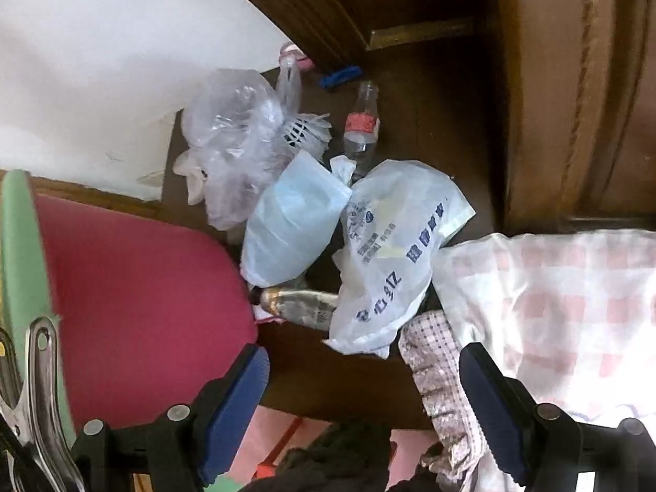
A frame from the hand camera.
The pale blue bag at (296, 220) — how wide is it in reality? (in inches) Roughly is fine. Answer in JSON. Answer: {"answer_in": 2}
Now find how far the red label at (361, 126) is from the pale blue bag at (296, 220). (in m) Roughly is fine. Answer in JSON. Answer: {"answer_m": 0.11}
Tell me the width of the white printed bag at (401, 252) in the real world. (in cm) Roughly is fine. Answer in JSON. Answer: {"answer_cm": 7}
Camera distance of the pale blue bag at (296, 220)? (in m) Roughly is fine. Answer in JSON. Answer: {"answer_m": 0.22}
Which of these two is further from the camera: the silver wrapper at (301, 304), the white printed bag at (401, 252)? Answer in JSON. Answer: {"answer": "silver wrapper"}
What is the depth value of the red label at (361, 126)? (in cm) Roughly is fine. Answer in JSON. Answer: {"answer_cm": 26}
